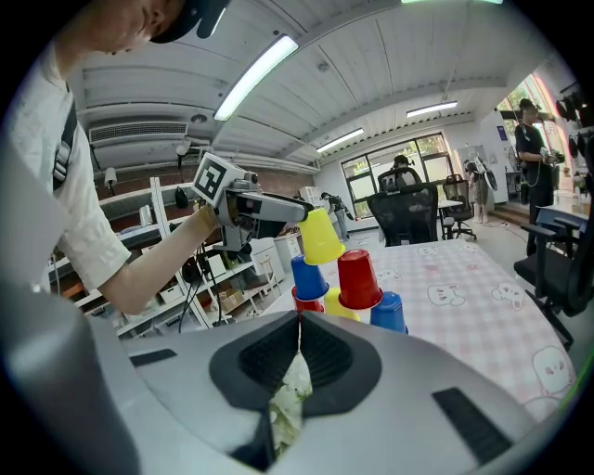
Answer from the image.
[request] Let me know the depth of the point at (x=353, y=155). Answer in mm.
[reply] 3967 millimetres
[request] So how far away from us is the point at (x=417, y=298) in this picture, in mm?
[reply] 246 millimetres
[request] Range to the point at (x=247, y=174), in mm?
[reply] 216 millimetres
[request] Can you tell if the point at (x=380, y=275) is more than 700 millimetres away from the camera? Yes or no?
[reply] no
[request] How much is the distance from the point at (x=417, y=298) to the point at (x=225, y=154), in mm?
[reply] 2958 millimetres
